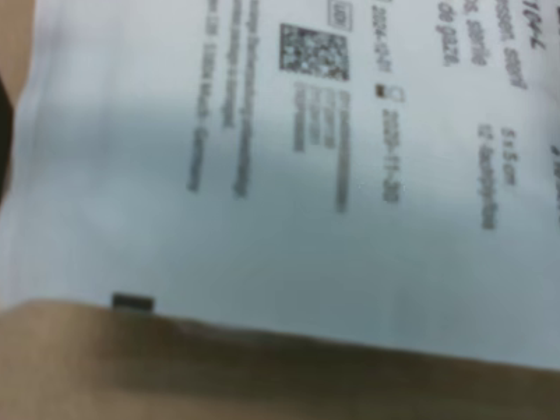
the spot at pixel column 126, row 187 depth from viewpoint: 9.5 centimetres.
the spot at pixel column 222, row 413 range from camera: 11.2 centimetres.
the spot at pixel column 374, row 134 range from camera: 10.2 centimetres.
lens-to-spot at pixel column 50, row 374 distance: 11.1 centimetres.
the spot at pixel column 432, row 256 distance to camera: 9.9 centimetres.
